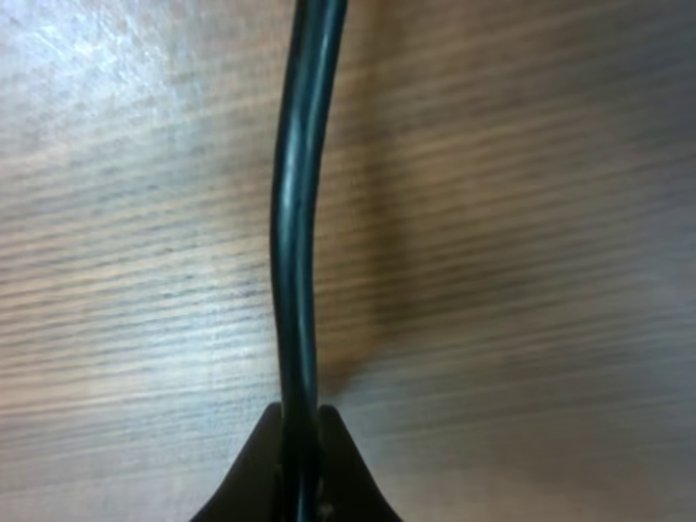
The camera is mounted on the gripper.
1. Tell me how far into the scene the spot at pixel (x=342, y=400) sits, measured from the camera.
Approx. 0.101 metres.
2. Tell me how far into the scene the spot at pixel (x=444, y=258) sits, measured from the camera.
Approx. 0.085 metres.
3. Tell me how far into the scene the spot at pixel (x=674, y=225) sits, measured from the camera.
Approx. 0.082 metres.
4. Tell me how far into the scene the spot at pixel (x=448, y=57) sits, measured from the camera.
Approx. 0.069 metres.
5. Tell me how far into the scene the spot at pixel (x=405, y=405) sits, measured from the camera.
Approx. 0.102 metres.
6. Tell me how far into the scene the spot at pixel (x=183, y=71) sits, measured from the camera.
Approx. 0.069 metres.
